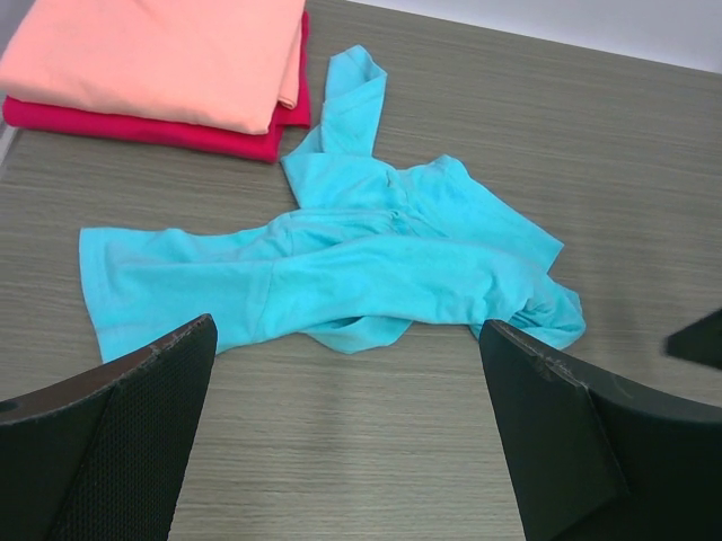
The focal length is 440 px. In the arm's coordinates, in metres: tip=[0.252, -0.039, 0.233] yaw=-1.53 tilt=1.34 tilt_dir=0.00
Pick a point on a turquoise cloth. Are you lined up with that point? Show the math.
Turquoise cloth: pixel (387, 248)
Going straight down, the gripper lands at: (310, 421)
Error right in the image ≈ 0.057 m
Error up in the image ≈ 0.135 m
Image right, in the arm's axes = (cos(yaw), sin(yaw)) = (cos(-1.53), sin(-1.53)) = (0.041, -0.999)
Image up, in the arm's axes = (-sin(yaw), cos(yaw)) = (0.999, 0.041)
Move = error right × image right + error up × image up = 0.057 × (0.041, -0.999) + 0.135 × (0.999, 0.041) = (0.137, -0.051) m
New position = tip + move = (0.252, -0.039) + (0.137, -0.051) = (0.389, -0.090) m
Distance to move = √(0.137² + (-0.051)²) = 0.146 m
Lined up (within 0.02 m)? 0.146 ≥ 0.02, so no
